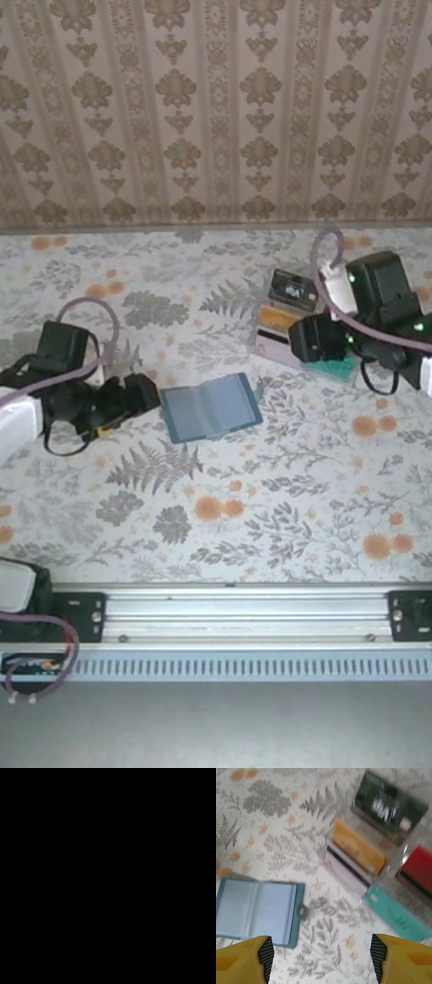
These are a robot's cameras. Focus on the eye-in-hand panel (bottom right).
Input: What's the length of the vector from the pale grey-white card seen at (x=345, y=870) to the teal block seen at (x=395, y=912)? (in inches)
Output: 3.5 inches
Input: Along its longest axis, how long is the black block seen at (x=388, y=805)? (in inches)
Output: 3.2 inches
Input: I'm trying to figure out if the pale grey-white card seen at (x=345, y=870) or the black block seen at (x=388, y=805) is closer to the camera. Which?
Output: the black block
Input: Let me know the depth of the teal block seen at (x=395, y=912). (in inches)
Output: 8.6 inches
